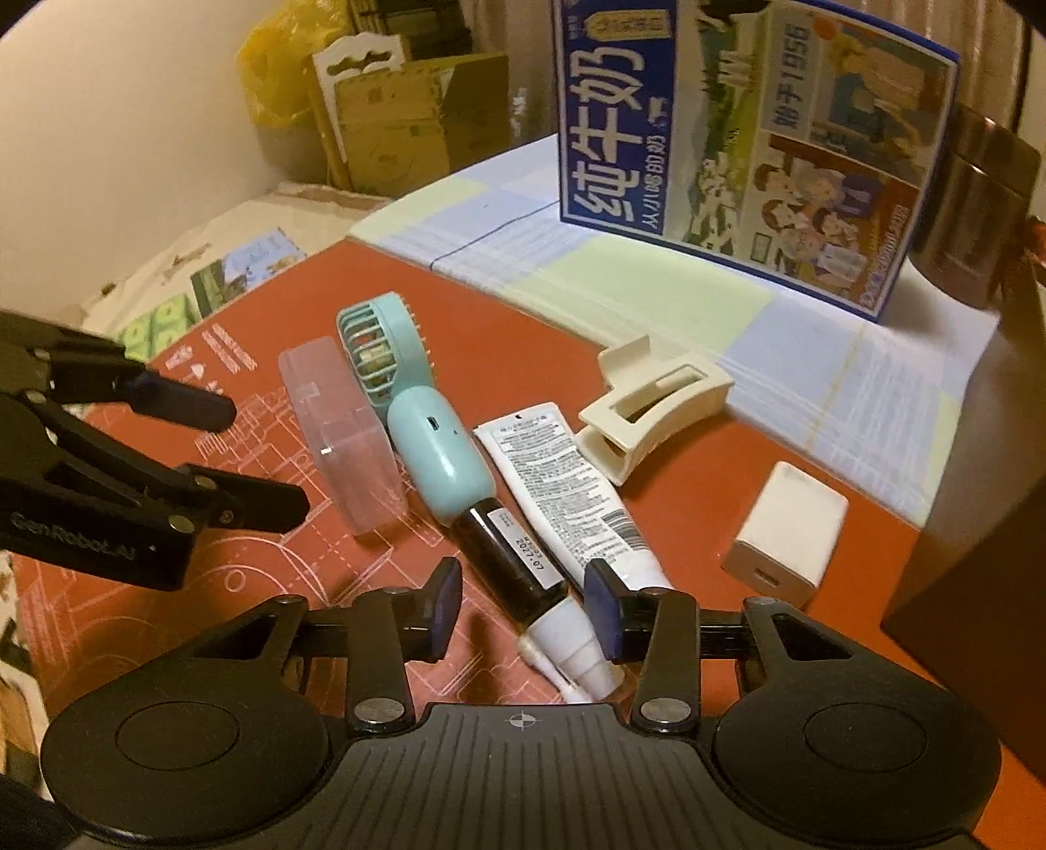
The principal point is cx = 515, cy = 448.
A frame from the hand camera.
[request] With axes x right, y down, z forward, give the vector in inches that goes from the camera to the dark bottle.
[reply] (0.0, 1.7, 6.6)
